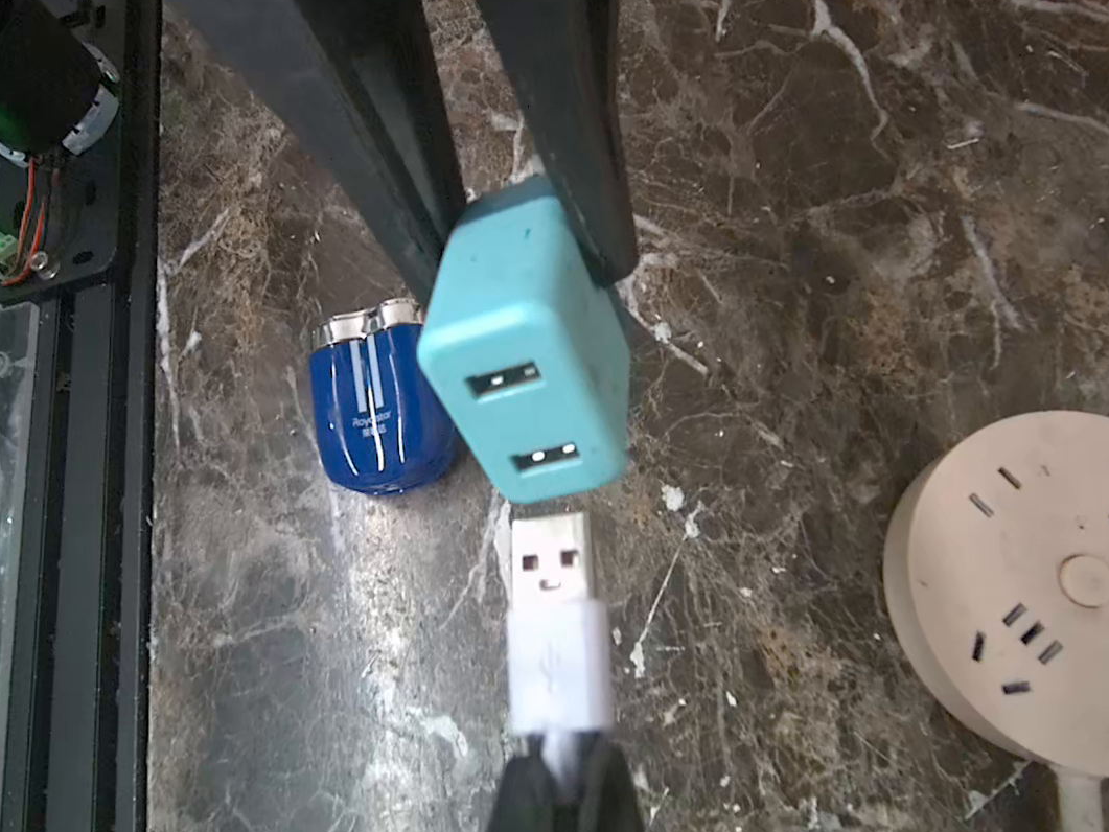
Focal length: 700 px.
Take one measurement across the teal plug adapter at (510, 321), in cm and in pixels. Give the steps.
Actual span ≈ 5.2 cm
Edge pixels: (458, 225), (600, 484)
Span in the image = √((600 − 458)² + (484 − 225)²) = 295 px
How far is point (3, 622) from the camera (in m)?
0.296
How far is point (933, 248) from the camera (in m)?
0.281
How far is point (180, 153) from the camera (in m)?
0.365
